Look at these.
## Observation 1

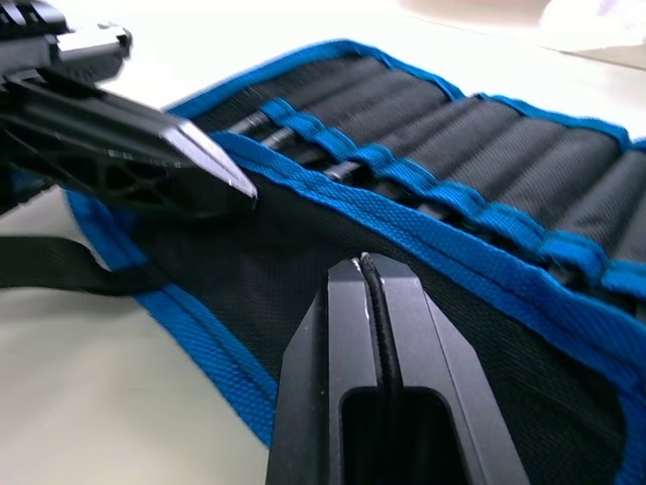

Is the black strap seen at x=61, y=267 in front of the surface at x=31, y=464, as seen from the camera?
No

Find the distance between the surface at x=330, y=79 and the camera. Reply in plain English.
From the look of it, the surface at x=330, y=79 is 19.7 cm from the camera.

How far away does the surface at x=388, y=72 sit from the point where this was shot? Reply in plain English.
The distance from the camera to the surface at x=388, y=72 is 20.9 cm.

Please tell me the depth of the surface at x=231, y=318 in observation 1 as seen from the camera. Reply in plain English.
The distance between the lens and the surface at x=231, y=318 in observation 1 is 10.9 cm.

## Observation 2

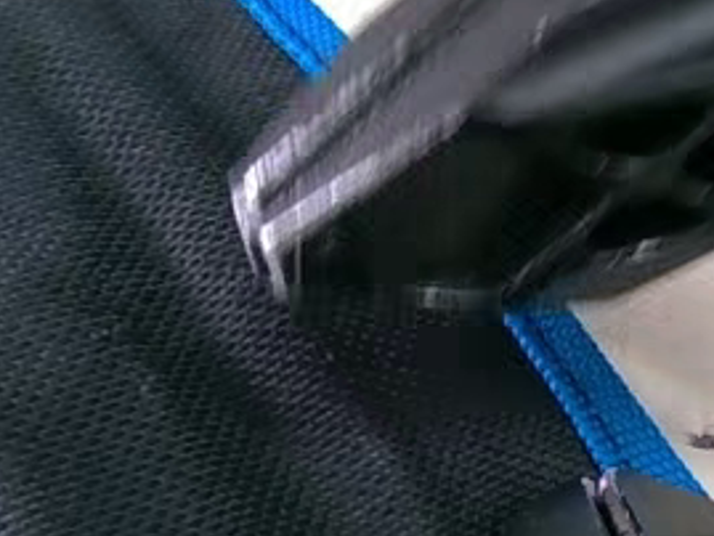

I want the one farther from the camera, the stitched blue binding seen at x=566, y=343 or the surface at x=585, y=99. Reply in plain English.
Of the stitched blue binding seen at x=566, y=343 and the surface at x=585, y=99, the more distant from the viewpoint is the stitched blue binding seen at x=566, y=343.

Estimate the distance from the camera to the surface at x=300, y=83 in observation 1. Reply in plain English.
From the look of it, the surface at x=300, y=83 in observation 1 is 18.7 cm from the camera.

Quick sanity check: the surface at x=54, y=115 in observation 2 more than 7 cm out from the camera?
Yes

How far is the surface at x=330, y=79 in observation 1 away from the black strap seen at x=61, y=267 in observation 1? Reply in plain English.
The estimated distance from the black strap seen at x=61, y=267 in observation 1 to the surface at x=330, y=79 in observation 1 is 14.5 cm.

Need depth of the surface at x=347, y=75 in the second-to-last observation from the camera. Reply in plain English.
Relative to the camera, the surface at x=347, y=75 in the second-to-last observation sits at a depth of 20.2 cm.

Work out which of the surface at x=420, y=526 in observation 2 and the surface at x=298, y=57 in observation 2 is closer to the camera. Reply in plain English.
From the camera's viewpoint, the closer of the surface at x=420, y=526 in observation 2 and the surface at x=298, y=57 in observation 2 is the surface at x=420, y=526 in observation 2.

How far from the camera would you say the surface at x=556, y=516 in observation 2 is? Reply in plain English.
Seen from the camera, the surface at x=556, y=516 in observation 2 lies at a depth of 8.0 cm.

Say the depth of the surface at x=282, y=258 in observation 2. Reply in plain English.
In camera coordinates, the surface at x=282, y=258 in observation 2 has a depth of 8.8 cm.

